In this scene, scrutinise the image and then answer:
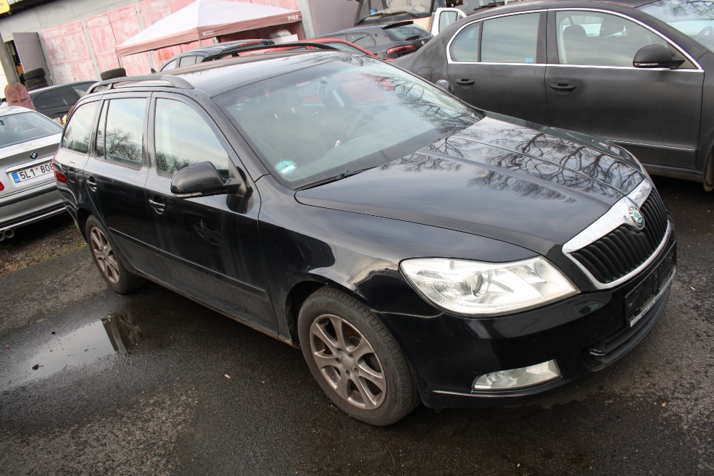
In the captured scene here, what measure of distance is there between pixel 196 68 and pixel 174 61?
8808 millimetres

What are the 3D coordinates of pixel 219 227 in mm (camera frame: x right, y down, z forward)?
(-758, -60, 3363)

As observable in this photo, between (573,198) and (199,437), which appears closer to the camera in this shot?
(573,198)

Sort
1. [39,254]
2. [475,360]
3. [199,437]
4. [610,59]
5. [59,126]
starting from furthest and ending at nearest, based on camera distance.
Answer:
[59,126] > [39,254] > [610,59] > [199,437] > [475,360]

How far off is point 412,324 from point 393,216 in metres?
0.49

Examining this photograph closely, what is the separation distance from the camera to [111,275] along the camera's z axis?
5159 millimetres

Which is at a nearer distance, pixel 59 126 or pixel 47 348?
pixel 47 348

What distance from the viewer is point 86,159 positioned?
15.5 ft

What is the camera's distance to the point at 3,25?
31.5m

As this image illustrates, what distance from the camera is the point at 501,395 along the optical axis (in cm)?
253

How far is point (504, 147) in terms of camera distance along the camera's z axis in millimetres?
3309

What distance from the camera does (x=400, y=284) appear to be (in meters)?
2.53

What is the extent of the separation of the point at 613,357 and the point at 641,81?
2.97 metres

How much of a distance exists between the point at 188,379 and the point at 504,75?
3.92 m

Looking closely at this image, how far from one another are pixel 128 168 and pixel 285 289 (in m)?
1.75

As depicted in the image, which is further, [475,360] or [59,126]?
[59,126]

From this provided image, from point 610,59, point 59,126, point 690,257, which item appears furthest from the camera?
point 59,126

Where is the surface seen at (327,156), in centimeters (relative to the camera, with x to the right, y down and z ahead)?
(-16, -45, 332)

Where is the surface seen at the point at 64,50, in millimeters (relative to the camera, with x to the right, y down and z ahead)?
(-13430, -8632, 28098)

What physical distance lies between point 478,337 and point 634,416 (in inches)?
36.5

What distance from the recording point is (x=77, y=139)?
16.2 ft

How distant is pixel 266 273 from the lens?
10.4ft

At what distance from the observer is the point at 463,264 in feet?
8.03
